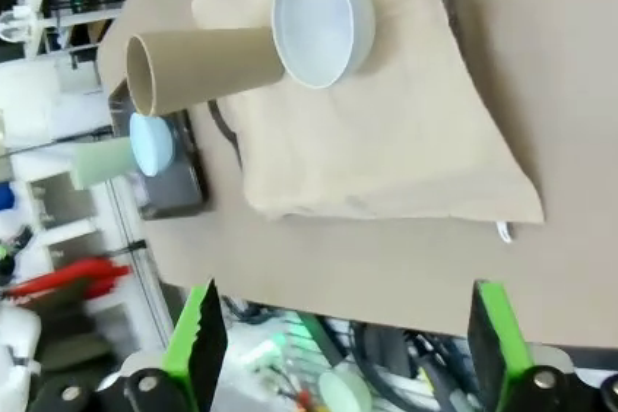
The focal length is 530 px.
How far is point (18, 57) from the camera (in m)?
3.953
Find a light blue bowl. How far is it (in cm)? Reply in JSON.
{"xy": [151, 136], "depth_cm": 85.6}
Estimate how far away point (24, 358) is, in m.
1.031
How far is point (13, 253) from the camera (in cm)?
103.5
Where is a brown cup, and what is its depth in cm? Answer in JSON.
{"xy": [177, 69], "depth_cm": 48.9}
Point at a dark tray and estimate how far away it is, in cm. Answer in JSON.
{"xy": [177, 193], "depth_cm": 95.8}
